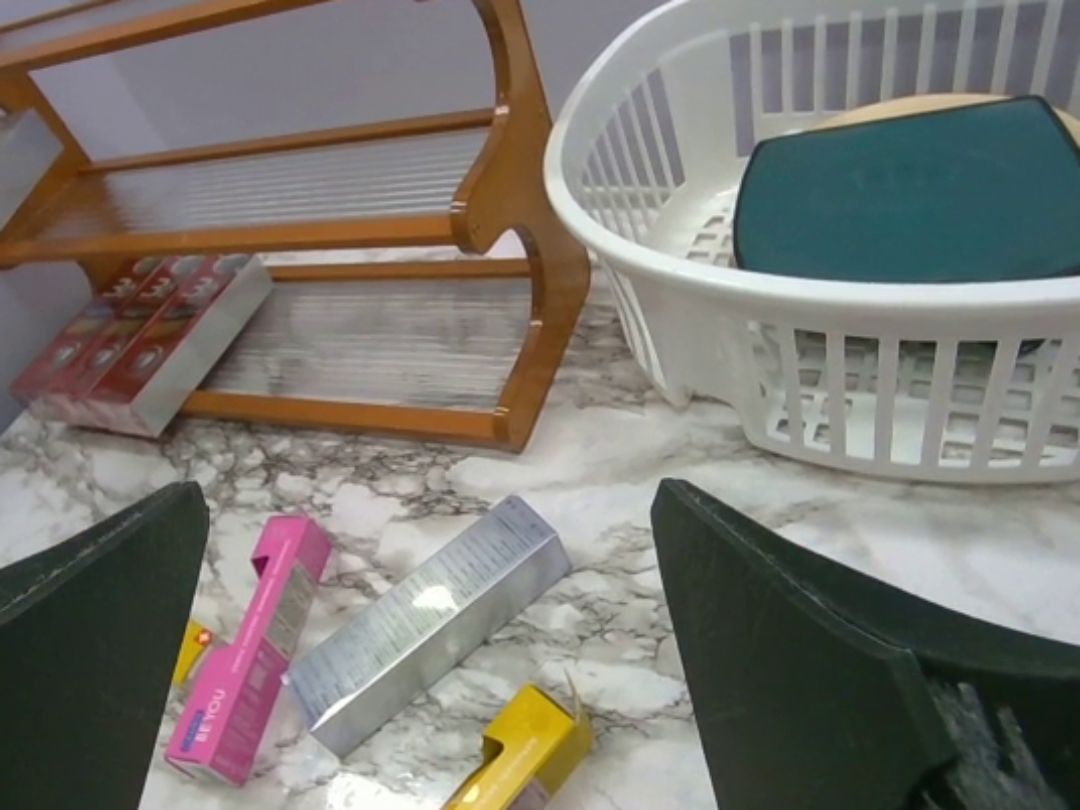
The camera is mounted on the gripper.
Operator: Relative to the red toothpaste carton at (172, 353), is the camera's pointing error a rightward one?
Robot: yes
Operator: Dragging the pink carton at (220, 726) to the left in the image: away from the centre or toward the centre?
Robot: away from the centre
